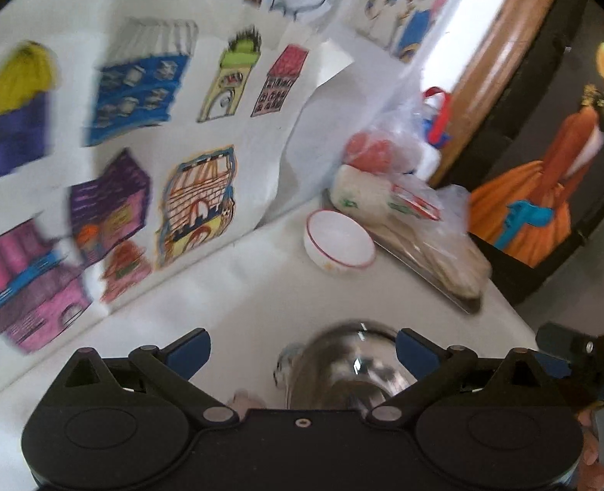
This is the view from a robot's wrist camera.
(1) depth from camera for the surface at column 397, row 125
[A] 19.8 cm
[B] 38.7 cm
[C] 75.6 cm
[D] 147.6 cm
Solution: B
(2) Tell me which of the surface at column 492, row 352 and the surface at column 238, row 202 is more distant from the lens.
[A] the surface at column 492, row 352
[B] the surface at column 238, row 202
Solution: A
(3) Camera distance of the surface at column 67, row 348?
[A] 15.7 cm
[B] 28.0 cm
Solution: A
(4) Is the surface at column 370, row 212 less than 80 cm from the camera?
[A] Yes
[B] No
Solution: A
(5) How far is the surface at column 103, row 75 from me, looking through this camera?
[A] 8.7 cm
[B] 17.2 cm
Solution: A
